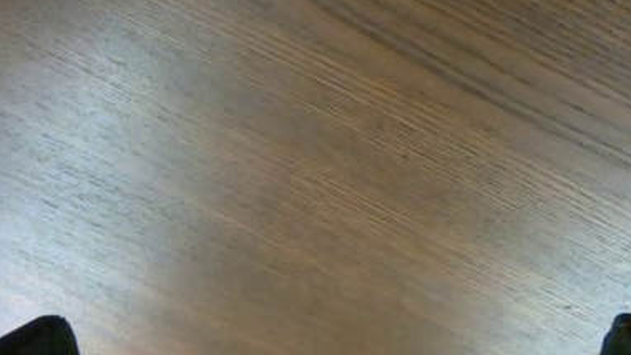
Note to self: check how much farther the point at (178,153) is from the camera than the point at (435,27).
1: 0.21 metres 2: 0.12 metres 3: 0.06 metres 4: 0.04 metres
3
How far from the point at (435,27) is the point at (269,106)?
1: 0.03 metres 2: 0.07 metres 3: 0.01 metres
2
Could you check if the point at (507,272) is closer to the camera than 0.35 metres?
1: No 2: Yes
2
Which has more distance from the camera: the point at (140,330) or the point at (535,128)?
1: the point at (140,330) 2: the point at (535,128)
1
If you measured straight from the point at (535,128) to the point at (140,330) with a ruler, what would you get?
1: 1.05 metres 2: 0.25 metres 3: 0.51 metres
2
